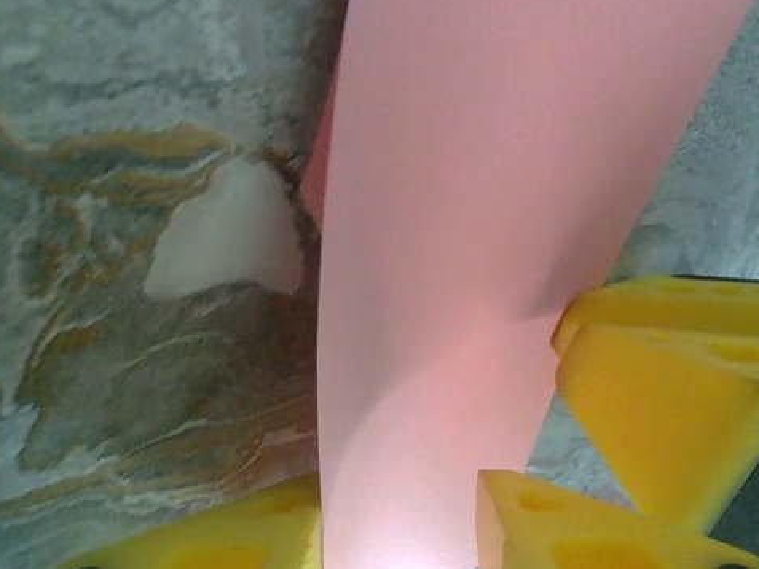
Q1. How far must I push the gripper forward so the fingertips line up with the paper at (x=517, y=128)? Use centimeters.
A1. 3.1 centimeters

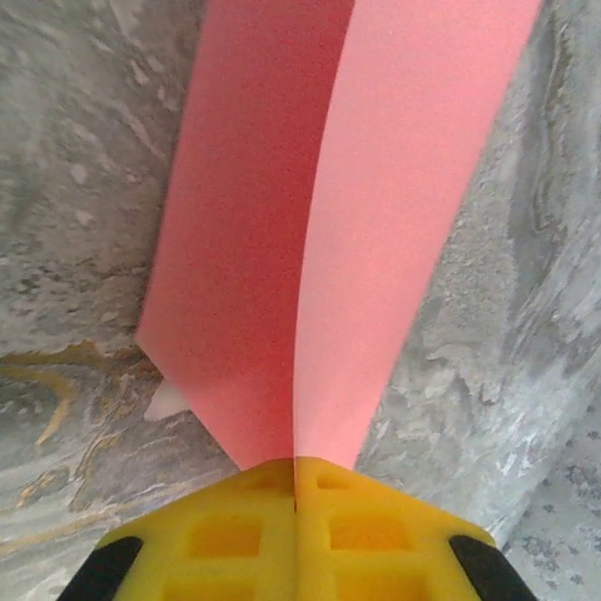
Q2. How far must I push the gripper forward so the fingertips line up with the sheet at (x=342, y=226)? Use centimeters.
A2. 4.0 centimeters

